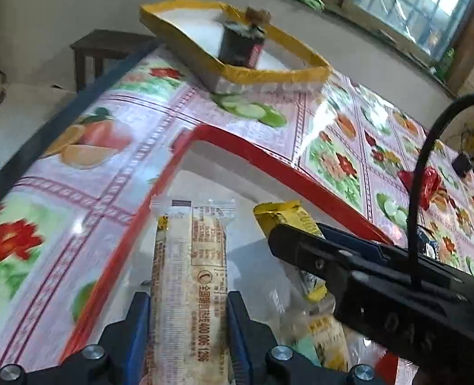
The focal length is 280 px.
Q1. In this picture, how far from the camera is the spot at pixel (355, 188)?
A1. about 31.5 cm

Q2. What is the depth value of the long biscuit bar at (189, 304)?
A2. about 10.5 cm

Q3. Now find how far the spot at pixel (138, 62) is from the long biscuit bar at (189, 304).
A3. about 32.4 cm

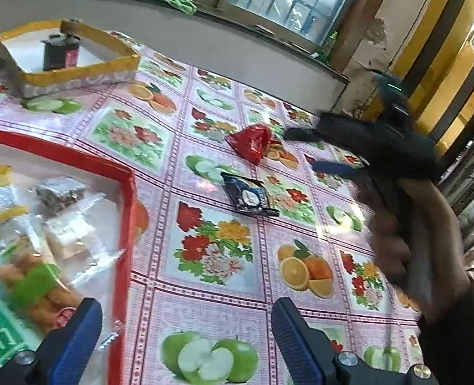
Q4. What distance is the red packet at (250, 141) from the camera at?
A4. about 42.0 cm

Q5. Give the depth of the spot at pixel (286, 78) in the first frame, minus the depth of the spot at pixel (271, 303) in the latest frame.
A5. 4.8 cm

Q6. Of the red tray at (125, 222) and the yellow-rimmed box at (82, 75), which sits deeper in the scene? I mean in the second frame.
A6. the yellow-rimmed box

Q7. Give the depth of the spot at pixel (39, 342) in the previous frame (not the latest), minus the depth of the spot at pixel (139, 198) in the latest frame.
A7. -17.7 cm

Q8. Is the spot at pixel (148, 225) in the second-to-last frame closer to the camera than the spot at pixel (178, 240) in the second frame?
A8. yes

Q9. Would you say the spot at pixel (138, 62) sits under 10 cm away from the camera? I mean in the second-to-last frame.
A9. no

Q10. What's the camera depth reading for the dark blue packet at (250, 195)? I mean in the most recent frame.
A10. about 34.7 cm

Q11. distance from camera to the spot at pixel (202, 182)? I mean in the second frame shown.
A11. about 35.2 cm

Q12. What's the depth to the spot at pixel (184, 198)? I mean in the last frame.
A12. about 31.6 cm

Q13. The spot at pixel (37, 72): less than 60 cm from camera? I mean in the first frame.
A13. no

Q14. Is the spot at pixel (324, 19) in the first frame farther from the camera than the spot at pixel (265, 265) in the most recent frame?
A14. yes

